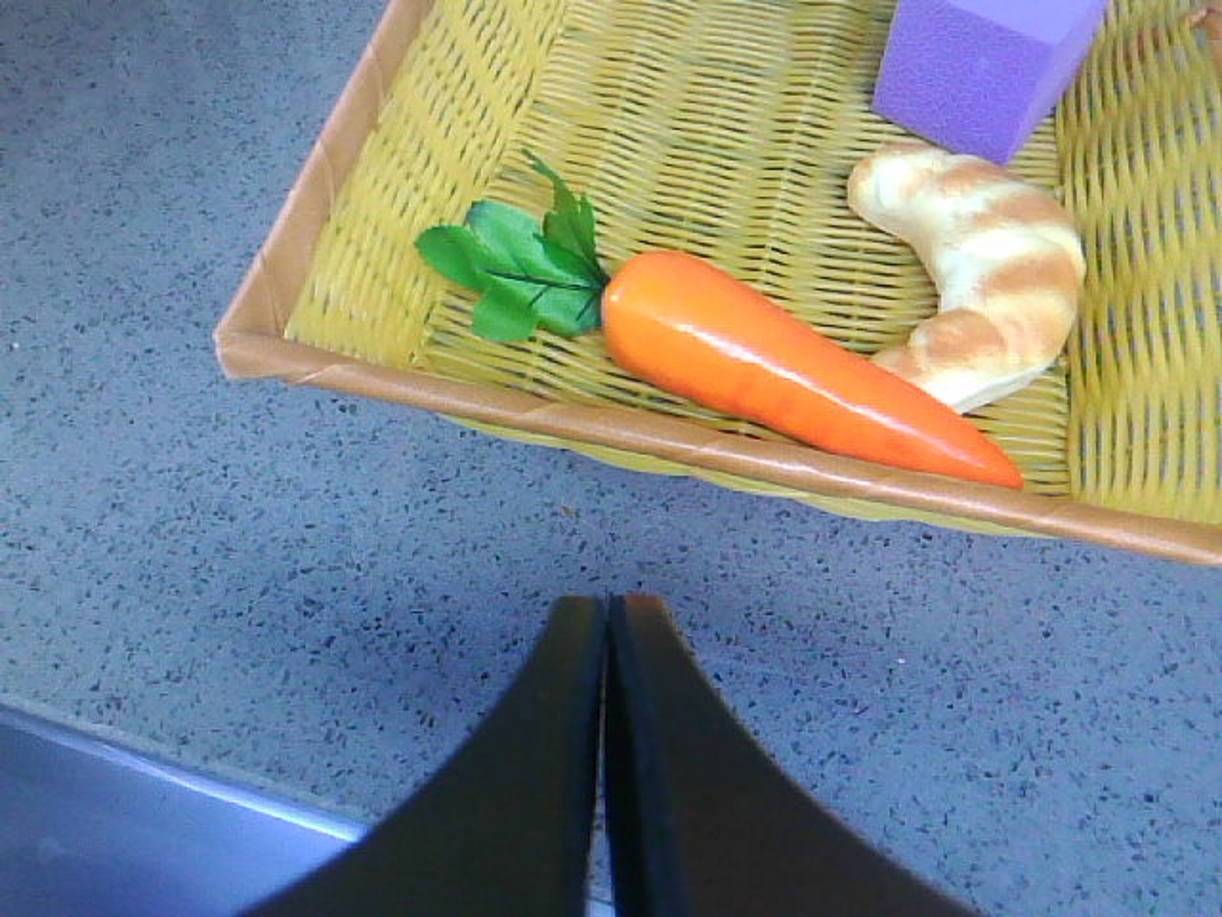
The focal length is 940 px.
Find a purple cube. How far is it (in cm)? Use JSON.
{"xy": [978, 71], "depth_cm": 34.2}
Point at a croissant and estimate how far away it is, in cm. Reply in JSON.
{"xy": [999, 247], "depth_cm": 30.3}
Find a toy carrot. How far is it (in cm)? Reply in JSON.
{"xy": [690, 329], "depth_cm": 27.7}
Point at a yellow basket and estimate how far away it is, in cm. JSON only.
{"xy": [715, 123], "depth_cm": 37.5}
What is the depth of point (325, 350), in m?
0.230
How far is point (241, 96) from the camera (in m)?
0.389
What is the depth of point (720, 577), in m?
0.293
